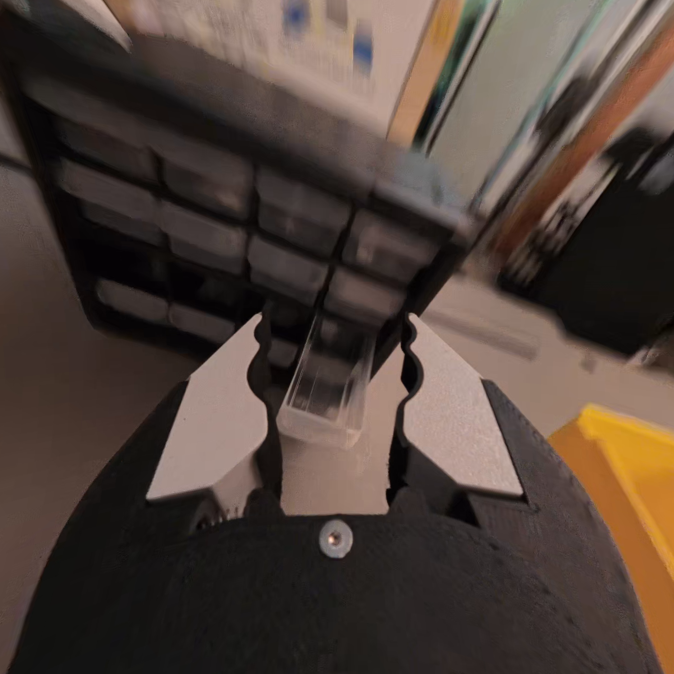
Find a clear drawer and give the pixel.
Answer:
(327,384)

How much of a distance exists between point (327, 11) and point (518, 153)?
13.409ft

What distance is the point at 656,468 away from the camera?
346 mm

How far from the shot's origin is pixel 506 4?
2932mm

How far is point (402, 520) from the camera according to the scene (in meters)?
0.052

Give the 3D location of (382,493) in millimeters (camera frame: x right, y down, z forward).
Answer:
(42, 146, 270)

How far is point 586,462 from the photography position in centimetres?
27.5

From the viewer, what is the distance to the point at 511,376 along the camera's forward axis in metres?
0.463

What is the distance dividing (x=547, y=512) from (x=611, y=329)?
3.531ft

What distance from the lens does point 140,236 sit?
212mm

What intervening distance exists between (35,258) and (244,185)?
0.295m

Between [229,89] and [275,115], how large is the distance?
3.0cm

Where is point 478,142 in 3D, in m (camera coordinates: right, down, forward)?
(1.735, -2.390, 3.527)

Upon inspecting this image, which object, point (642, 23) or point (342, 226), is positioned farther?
point (642, 23)

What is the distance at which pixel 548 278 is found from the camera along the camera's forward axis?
0.738 meters

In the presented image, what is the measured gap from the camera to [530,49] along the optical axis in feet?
9.626

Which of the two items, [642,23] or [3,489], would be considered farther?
[642,23]

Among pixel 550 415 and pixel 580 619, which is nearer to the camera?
pixel 580 619
